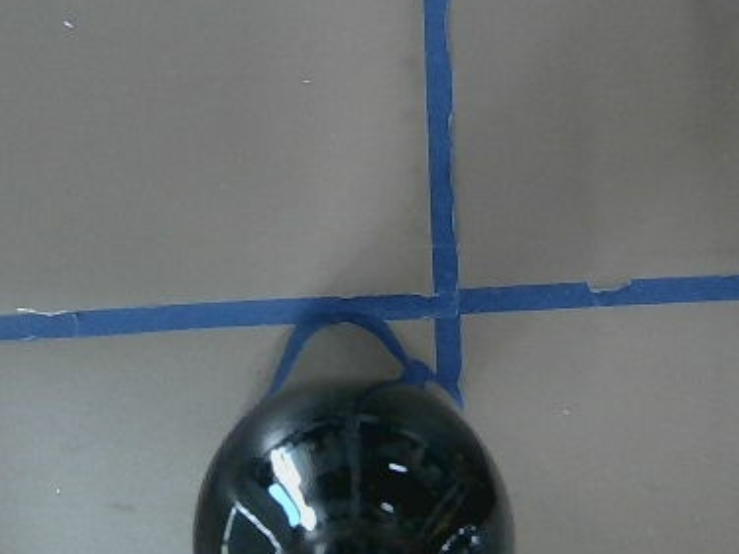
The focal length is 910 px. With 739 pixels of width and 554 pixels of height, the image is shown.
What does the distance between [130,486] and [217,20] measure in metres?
0.184

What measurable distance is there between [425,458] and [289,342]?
0.526ft

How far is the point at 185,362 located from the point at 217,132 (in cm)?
9.0

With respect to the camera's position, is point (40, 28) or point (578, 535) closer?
point (40, 28)

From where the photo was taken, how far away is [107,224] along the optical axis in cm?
34.4

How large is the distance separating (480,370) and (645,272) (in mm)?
74

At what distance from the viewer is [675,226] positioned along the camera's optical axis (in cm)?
35.4

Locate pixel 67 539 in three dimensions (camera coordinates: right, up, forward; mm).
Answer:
(-119, -103, 355)

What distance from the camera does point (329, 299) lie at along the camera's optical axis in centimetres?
35.1

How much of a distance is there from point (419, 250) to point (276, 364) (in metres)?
0.071

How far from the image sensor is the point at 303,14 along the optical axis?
1.117 ft

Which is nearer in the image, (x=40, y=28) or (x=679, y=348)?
(x=40, y=28)

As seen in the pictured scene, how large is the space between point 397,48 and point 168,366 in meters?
0.151

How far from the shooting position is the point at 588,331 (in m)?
0.357

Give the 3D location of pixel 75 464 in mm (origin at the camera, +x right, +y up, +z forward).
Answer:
(-115, -74, 352)

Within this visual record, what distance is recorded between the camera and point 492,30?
0.344 metres

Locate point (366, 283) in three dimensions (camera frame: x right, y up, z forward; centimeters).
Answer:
(-0.1, -0.3, 35.1)

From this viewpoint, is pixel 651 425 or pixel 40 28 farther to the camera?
pixel 651 425

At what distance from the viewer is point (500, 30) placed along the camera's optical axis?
0.344 m

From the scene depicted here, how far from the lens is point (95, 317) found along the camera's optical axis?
347 millimetres

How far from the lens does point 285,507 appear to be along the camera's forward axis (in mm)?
192
